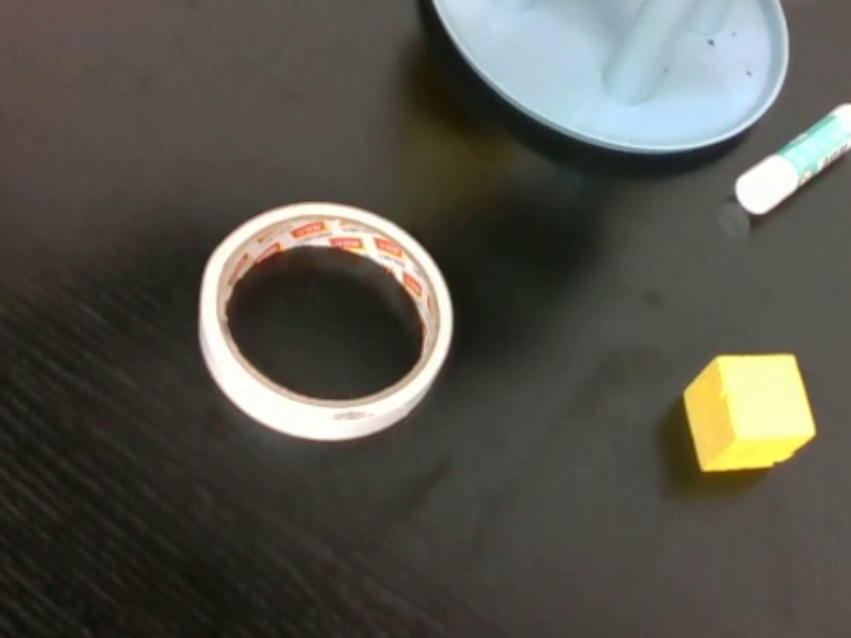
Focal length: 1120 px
> Which of the yellow cube at column 751, row 416 or the tape roll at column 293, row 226 sits with a smaller gap to the image's lower border?
The yellow cube.
> To photograph it on a seamless paper sweep, which of the tape roll or the yellow cube at column 751, row 416 would need the shorter sheet?
The yellow cube.
> Turn the image a quarter turn anticlockwise: which of the yellow cube at column 751, row 416 or the tape roll is then nearer the left-hand edge?
The tape roll.
> Which would use up less space in a suitcase: the yellow cube at column 751, row 416 or the tape roll?
The yellow cube.
> If the yellow cube at column 751, row 416 slid into the tape roll, which way would the tape roll get knocked from the camera's view, right or left?
Left.
> Drawing a vertical line through the tape roll, how many of the yellow cube at column 751, row 416 and the tape roll lie strictly to its right in the picture: one or none?
One.
